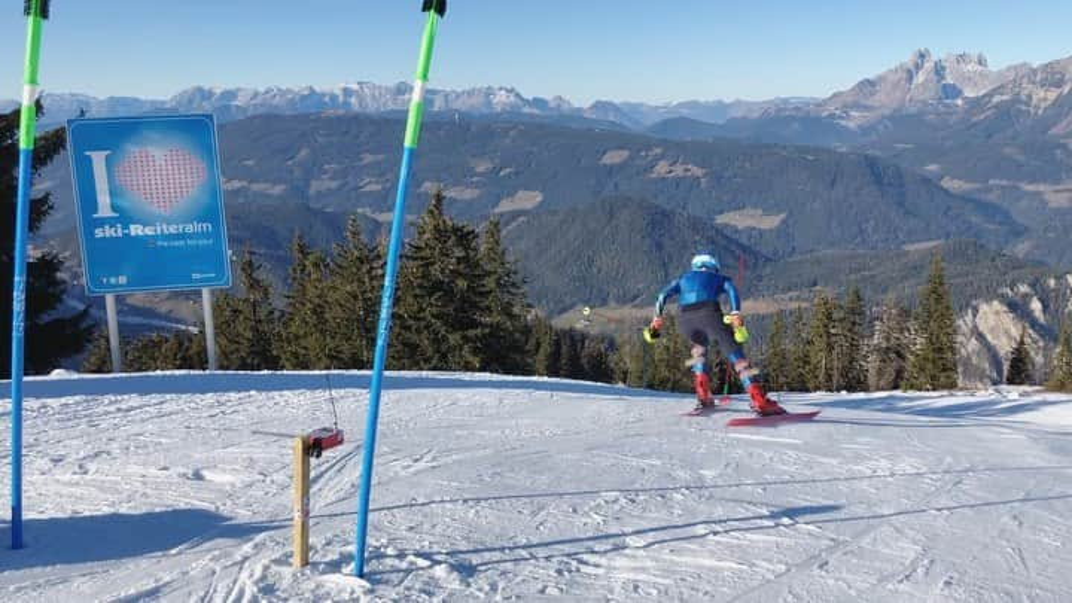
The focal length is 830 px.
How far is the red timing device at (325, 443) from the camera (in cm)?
459.8
